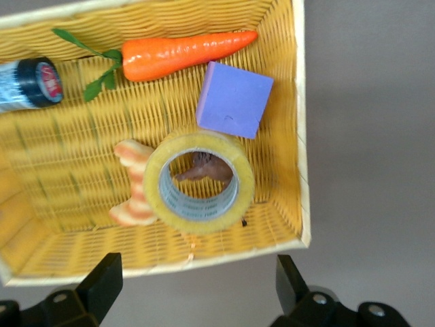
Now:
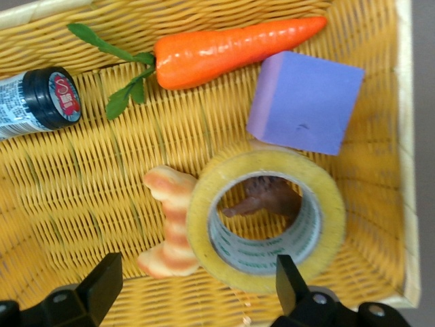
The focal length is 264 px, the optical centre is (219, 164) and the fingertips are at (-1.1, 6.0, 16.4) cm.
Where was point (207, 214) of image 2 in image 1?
[158, 177]
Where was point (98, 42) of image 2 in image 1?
[76, 42]
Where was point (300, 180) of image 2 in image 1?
[223, 156]
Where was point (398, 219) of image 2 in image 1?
[297, 186]
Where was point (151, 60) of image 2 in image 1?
[119, 59]
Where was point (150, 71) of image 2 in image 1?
[119, 66]
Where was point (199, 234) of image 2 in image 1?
[152, 191]
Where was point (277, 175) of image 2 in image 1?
[207, 151]
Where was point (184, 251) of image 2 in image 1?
[144, 205]
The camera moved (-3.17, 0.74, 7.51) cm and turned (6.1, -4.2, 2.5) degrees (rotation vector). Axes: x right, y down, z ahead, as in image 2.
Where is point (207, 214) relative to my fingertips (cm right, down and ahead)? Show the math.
Same point in image 1: (158, 177)
Lens distortion: small
Without the rotation = (158, 177) rotated by (-6.1, 4.2, -2.5) degrees = (179, 207)
Shift in x = 179 - 207 = -28 px
Pixels from centre = 179 - 219 = -40 px
Depth = (focal length × move right - pixels from centre × move ahead) / shift = (264 × (-3.17) - (-40) × 7.51) / (-28) = (-836.88 - (-300.4)) / (-28) = -536.48 / (-28) = 19.2 cm
Right of the camera = (x - centre x) × depth / focal length = (207 - 219) × 19.2 / 264 = -0.9 cm
Down from the camera = (y - centre y) × depth / focal length = (214 - 164) × 19.2 / 264 = 3.6 cm
Offset = (right, down, depth) - fingertips = (-0.9, 3.6, 19.2) - (-1.1, 6.0, 16.4) = (0.2, -2.4, 2.8) cm
If I closed now, would that point be between the fingertips? no
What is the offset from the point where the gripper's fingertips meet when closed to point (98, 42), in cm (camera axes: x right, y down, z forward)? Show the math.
Same point in image 1: (76, 42)
Lens distortion: small
Without the rotation = (76, 42) rotated by (-6.1, 4.2, -2.5) degrees = (101, 84)
Shift in y = 84 - 42 = 42 px
Pixels from centre = 84 - 164 = -80 px
Depth = (focal length × move down - pixels from centre × move ahead) / shift = (264 × 0.74 - (-80) × 7.51) / 42 = (195.36 - (-600.8)) / 42 = 796.16 / 42 = 19.0 cm
Right of the camera ≈ -8.8 cm
Down from the camera ≈ -8.9 cm
Offset = (right, down, depth) - fingertips = (-8.8, -8.9, 19.0) - (-1.1, 6.0, 16.4) = (-7.7, -14.9, 2.6) cm
If I closed now, would that point be between the fingertips? no
